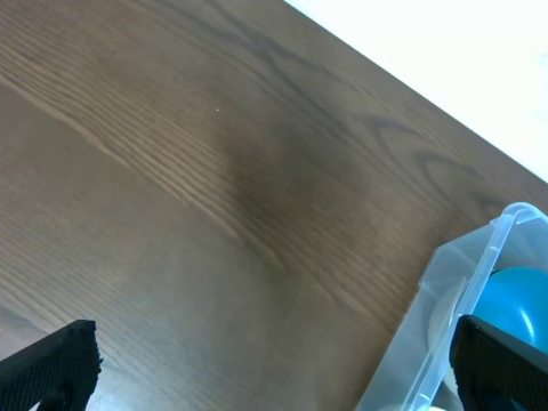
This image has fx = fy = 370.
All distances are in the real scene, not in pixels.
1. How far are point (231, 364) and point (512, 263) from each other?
around 350 millimeters
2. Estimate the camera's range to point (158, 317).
around 397 millimeters
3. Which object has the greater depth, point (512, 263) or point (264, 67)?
point (264, 67)
